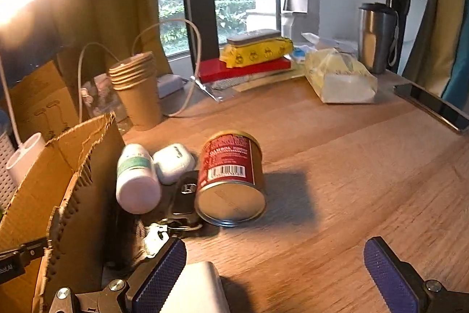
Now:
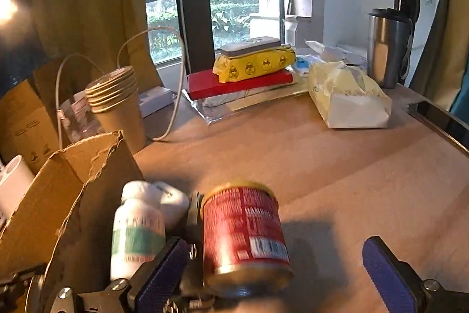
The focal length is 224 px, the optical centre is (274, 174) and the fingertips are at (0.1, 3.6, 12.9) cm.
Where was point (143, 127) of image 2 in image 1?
[159, 106]
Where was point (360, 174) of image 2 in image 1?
[350, 136]
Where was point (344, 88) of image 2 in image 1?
[335, 68]
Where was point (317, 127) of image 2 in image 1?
[313, 103]
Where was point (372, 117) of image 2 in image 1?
[360, 94]
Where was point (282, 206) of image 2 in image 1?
[285, 158]
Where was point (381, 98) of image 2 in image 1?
[368, 77]
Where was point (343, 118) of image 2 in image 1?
[335, 94]
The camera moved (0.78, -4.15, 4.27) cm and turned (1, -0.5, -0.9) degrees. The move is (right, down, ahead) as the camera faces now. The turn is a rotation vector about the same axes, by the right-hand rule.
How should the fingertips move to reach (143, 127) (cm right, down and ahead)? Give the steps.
In image 1: (159, 106)
Lens distortion: too large to triangulate
Depth by eye ≈ 27.6 cm
Right of the camera ≈ -18.8 cm
Down from the camera ≈ -6.6 cm
Offset = (right, down, depth) − fingertips = (-18.8, -6.6, 27.6) − (0.1, 3.6, 12.9) = (-18.9, -10.2, 14.7) cm
Would the fingertips close on that exact spot? no
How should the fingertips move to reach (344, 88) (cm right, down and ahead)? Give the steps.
In image 1: (335, 68)
Lens distortion: too large to triangulate
Depth by eye ≈ 25.5 cm
Right of the camera ≈ 8.7 cm
Down from the camera ≈ -10.7 cm
Offset = (right, down, depth) − fingertips = (8.7, -10.7, 25.5) − (0.1, 3.6, 12.9) = (8.6, -14.3, 12.6) cm
Would the fingertips close on that exact spot? no
